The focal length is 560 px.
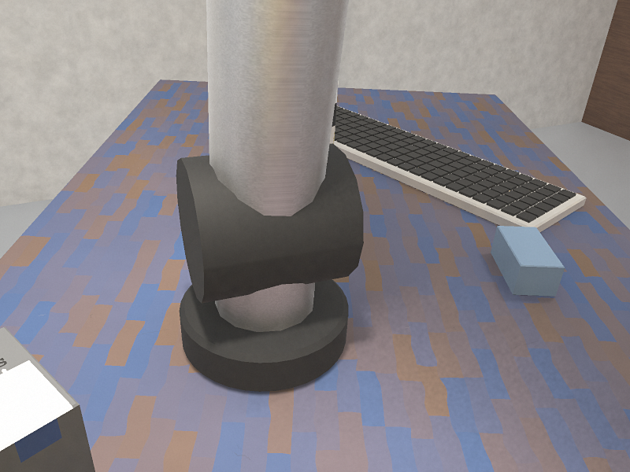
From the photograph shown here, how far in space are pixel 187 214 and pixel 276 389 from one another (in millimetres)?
136

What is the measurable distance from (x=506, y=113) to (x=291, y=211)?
2.506 feet

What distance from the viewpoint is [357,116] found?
885 millimetres

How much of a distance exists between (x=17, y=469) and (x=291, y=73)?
0.706 ft

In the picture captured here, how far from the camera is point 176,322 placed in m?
0.458

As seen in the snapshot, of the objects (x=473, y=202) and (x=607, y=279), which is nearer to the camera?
(x=607, y=279)

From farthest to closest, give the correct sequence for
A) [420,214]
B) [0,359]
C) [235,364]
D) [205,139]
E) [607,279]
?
[205,139] → [420,214] → [607,279] → [235,364] → [0,359]

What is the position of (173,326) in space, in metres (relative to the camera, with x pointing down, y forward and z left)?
(0.074, 0.452, 0.115)

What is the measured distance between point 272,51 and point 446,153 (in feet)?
1.729

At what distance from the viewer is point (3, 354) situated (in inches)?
9.52

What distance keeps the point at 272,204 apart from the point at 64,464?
177 millimetres

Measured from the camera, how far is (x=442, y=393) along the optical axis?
40.3 cm

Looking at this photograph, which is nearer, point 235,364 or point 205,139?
point 235,364

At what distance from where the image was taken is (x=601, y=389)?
41.3 centimetres

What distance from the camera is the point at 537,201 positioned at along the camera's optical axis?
2.129ft

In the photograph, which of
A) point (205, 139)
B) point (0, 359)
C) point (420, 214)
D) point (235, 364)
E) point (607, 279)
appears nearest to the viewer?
point (0, 359)

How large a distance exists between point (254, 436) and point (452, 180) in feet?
1.428

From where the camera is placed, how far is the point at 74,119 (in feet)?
7.979

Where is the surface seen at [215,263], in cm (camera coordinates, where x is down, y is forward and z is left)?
(1.7, 34.0, 6.1)

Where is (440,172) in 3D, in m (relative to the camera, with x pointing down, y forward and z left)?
(-0.081, 0.707, -0.160)

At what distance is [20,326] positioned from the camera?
0.444 m

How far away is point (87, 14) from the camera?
2264 mm

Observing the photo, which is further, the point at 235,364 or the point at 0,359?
the point at 235,364
